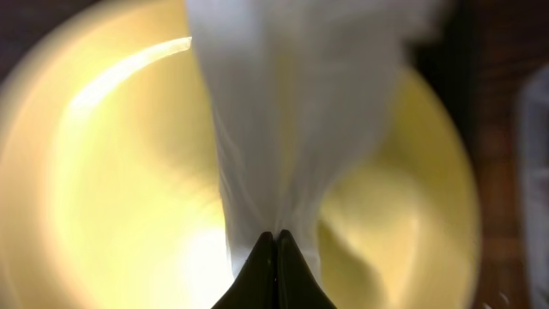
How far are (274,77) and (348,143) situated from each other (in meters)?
0.041

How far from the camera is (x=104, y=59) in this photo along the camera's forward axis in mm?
112

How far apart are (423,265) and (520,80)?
0.084 meters

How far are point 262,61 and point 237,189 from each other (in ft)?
0.177

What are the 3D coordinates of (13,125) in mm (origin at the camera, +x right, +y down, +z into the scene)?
(-106, -11, 113)

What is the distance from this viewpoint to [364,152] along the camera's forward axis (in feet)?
0.383

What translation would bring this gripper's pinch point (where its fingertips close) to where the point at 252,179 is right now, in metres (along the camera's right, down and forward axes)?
(-0.008, -0.024, 0.022)

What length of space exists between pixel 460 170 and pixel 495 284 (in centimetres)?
5.5

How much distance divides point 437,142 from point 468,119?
0.58 inches

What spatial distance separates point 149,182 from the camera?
0.121 metres

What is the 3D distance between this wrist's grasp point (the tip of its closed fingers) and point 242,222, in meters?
0.028

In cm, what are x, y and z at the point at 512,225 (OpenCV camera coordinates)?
(10.1, 3.0, 11.5)

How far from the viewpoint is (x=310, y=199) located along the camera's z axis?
11.9 cm

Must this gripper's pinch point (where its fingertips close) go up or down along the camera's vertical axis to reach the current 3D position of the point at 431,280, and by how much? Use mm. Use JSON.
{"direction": "down", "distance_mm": 20}

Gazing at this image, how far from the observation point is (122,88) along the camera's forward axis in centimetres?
11.5

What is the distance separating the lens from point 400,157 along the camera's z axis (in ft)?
0.381

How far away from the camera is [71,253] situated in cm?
12.2

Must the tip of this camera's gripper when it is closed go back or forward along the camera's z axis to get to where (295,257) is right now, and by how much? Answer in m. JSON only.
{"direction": "back", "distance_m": 0.023}

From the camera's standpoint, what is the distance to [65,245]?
0.121 meters

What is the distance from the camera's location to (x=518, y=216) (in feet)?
0.375

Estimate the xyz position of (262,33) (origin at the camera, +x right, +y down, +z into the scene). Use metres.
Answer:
(-0.004, -0.048, 0.112)

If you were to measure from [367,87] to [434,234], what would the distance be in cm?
6.9
